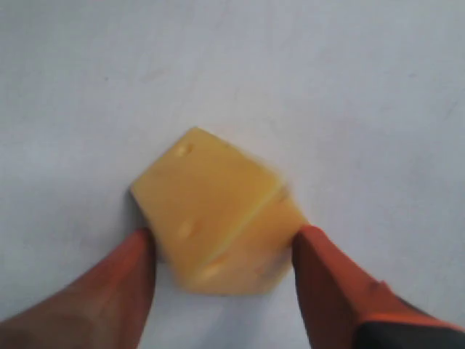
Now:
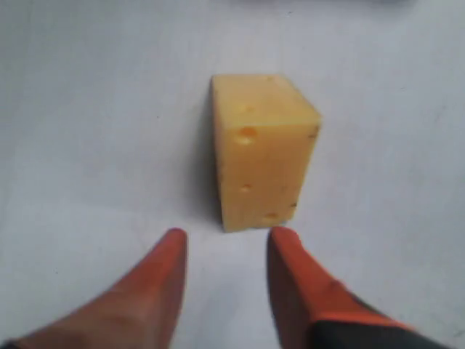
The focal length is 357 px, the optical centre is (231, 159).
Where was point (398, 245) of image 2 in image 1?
[376, 256]
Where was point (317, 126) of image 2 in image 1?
moved
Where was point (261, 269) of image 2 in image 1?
hidden
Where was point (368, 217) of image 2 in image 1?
[347, 224]
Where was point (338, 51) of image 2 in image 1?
[335, 25]
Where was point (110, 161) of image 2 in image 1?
[37, 135]
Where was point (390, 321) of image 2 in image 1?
on the gripper
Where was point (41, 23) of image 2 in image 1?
out of view
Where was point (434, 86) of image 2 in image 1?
[437, 80]
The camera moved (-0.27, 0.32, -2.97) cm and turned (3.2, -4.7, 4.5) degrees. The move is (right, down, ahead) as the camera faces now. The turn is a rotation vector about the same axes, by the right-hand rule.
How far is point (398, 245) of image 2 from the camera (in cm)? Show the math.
Same point in image 1: (376, 256)
Lens distortion: small
With the camera's turn undone = (376, 256) rotated by (-3.2, 4.7, -4.5) degrees = (423, 268)
Parallax in x = 423 - 398 = 25 px
Pixels from centre = 423 - 231 = 192 px
Depth = (focal length * move right - pixels from centre * move ahead) / parallax = (357 * (-0.27) - 192 * (-2.97)) / 25 = (-96.39 - (-570.24)) / 25 = 473.85 / 25 = 19.0 cm
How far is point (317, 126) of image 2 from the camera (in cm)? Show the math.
Same point in image 1: it moved, so can't triangulate
Estimated depth: about 11.6 cm
